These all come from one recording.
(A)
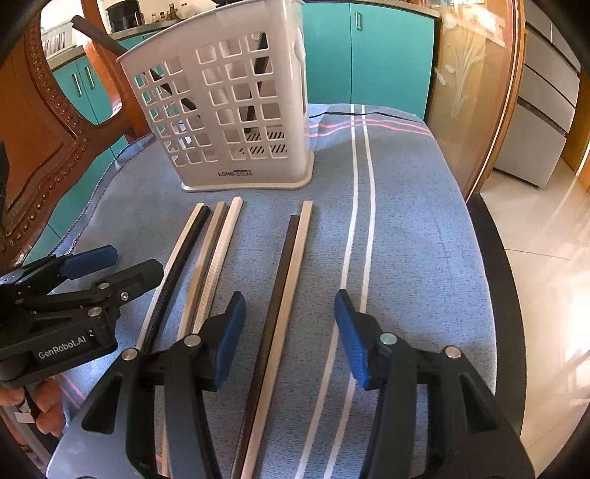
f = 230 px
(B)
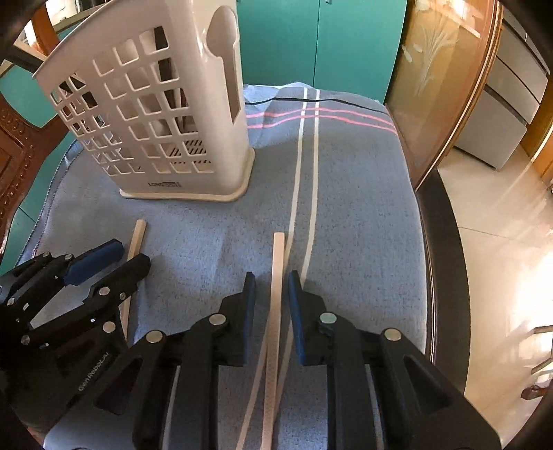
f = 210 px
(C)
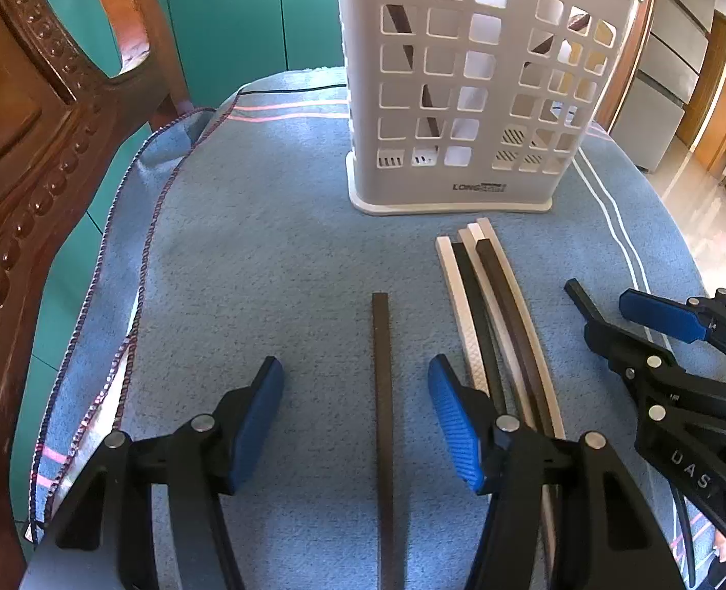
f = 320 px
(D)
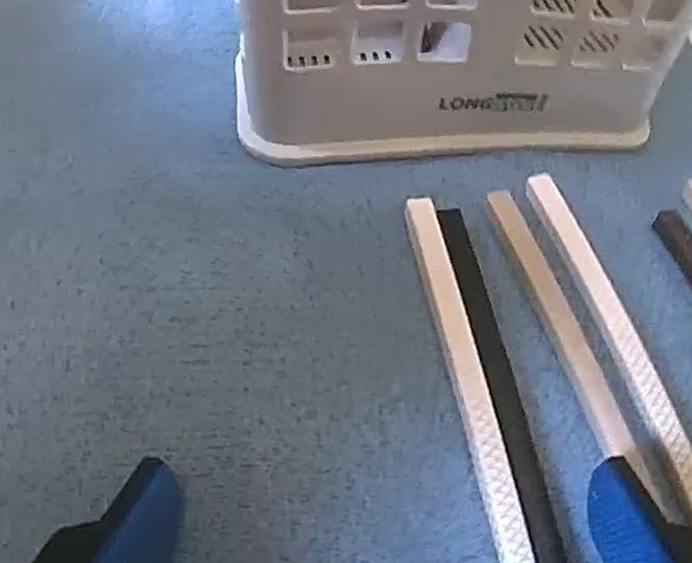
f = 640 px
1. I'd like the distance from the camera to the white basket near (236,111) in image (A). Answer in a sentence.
I'd say 13.7 centimeters.
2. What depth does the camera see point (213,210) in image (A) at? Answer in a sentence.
I'd say 18.4 centimeters.
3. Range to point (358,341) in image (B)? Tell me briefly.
Looks like 6.5 centimeters.
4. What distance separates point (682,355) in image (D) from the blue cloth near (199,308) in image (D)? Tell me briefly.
11.6 centimeters
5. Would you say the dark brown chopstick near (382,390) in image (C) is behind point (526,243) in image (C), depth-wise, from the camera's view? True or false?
False.
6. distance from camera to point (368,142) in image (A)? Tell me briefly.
Estimated at 19.9 centimeters.
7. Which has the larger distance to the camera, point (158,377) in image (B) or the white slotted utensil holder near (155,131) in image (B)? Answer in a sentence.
The white slotted utensil holder near (155,131) in image (B), it's more distant.
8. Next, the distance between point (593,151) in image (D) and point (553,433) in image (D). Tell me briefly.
Just about 9.8 centimeters.
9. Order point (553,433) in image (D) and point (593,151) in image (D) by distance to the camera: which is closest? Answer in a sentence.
Point (553,433) in image (D) is the nearer one.
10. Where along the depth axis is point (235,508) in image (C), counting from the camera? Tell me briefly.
Depth: 9.0 centimeters.
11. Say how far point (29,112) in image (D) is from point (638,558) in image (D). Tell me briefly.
About 18.9 centimeters apart.
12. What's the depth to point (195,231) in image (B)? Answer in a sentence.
The depth is 14.3 centimeters.
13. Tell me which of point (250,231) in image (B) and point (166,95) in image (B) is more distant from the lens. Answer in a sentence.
That would be point (250,231) in image (B).
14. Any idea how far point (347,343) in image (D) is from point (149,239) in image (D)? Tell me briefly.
Close to 5.6 centimeters.
